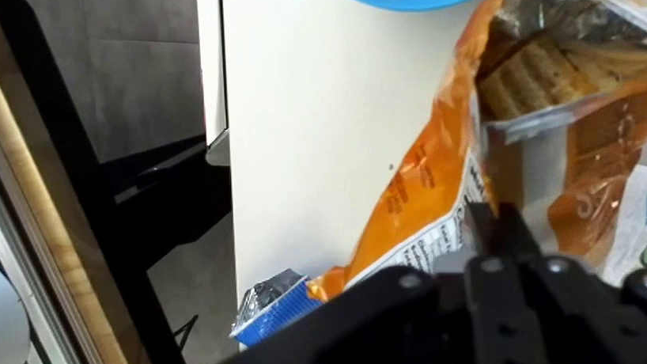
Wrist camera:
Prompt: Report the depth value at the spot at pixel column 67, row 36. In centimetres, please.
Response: Roughly 151.8 cm.

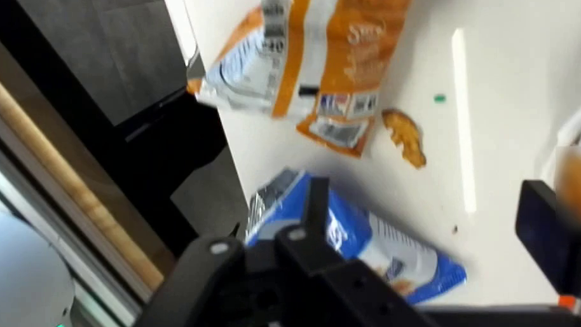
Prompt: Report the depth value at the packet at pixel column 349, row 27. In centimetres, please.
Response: Roughly 26.6 cm.

